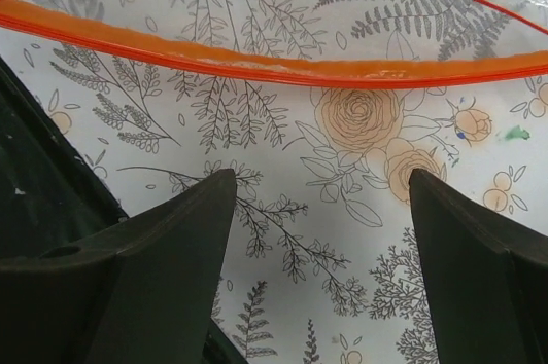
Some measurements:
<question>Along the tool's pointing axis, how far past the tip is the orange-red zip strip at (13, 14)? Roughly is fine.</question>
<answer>7 centimetres in the pointing direction.</answer>
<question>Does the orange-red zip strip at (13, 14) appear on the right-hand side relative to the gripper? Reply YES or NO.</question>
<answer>NO</answer>
